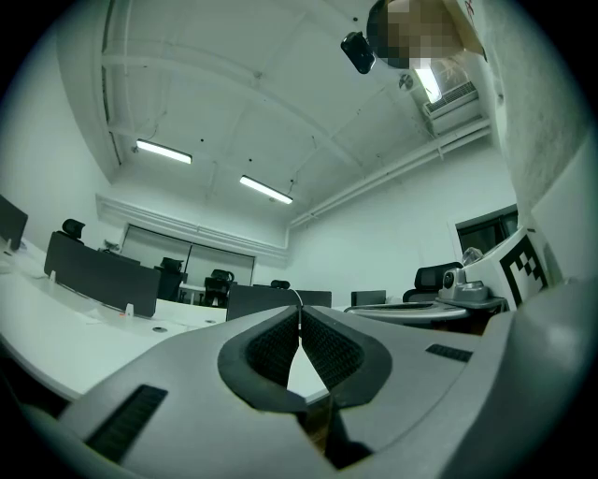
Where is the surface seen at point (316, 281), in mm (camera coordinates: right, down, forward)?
(435, 1032, 3269)

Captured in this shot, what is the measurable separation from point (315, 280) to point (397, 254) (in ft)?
6.25

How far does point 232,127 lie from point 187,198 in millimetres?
2104

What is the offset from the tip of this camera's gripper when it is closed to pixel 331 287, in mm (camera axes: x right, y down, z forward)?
(705, 1019, 2792)

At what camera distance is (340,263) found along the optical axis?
113.78 inches

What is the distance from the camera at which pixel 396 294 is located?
1.88m

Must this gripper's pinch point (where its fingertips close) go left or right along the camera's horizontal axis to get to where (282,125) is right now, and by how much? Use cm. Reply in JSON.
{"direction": "left", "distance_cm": 26.5}

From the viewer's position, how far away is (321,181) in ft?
10.30

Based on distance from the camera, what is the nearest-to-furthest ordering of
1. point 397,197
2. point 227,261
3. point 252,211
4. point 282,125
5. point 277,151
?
point 282,125 < point 397,197 < point 277,151 < point 227,261 < point 252,211

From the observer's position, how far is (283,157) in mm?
2624

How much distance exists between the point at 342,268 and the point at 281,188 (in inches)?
95.79

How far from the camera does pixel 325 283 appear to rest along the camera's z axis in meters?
3.04

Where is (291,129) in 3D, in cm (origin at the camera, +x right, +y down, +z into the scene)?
(-11.8, -184.1, 205.9)

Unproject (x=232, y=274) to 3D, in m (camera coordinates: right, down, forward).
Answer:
(-1.025, 0.573, 2.053)

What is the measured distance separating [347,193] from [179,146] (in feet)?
12.16

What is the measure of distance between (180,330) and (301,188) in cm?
345.0

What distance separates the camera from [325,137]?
6.677ft

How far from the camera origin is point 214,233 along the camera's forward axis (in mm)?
2938

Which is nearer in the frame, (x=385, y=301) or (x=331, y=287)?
(x=385, y=301)

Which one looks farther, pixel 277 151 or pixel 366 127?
pixel 277 151

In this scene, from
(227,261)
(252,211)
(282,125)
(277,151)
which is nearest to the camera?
(282,125)

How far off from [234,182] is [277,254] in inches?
89.96

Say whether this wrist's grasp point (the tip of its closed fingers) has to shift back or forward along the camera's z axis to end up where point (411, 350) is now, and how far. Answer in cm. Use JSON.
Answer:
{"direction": "back", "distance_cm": 6.6}

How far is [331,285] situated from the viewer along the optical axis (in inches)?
114.69

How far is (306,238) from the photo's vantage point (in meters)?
3.98

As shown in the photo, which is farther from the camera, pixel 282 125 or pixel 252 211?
pixel 252 211

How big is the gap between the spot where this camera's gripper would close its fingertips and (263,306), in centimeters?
79.5
